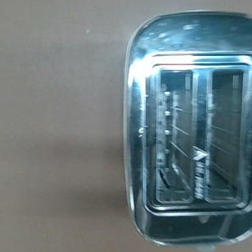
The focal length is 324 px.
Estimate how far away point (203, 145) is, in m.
0.342
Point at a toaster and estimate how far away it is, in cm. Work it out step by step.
Pixel: (200, 128)
Edge pixels: (200, 11), (200, 249)
Size in pixels = 249 − 11 = 238 px
Real size ≈ 25.4 cm
Depth = focal length × real size ÷ size in pixels = 324 × 25.4 ÷ 238 = 34.6 cm
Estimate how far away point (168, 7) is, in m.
0.493
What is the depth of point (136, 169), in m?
0.346
